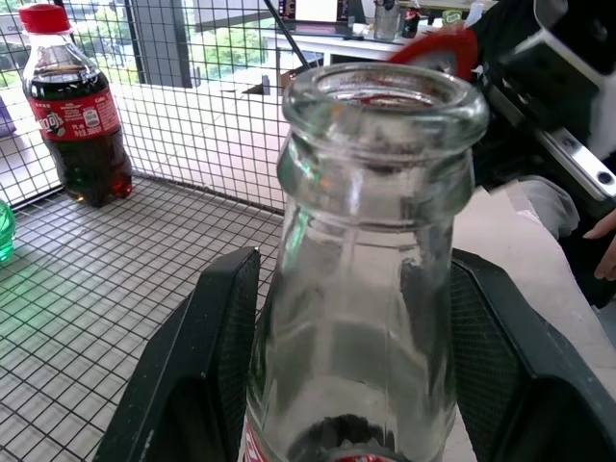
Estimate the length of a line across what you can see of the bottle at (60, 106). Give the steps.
Physical size ~ 5.9 cm
Edge pixels: (36, 117), (107, 88)
Size in pixels = sqrt((107 - 36)**2 + (117 - 88)**2) = 77 px
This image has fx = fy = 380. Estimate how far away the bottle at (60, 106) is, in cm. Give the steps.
Depth = focal length * physical size / size in pixels = 380 * 5.9 / 77 = 29.1 cm
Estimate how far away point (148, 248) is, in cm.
30.6
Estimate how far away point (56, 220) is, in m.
0.334
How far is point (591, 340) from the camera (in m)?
0.224
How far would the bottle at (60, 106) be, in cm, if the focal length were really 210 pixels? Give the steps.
Depth = focal length * physical size / size in pixels = 210 * 5.9 / 77 = 16.1 cm
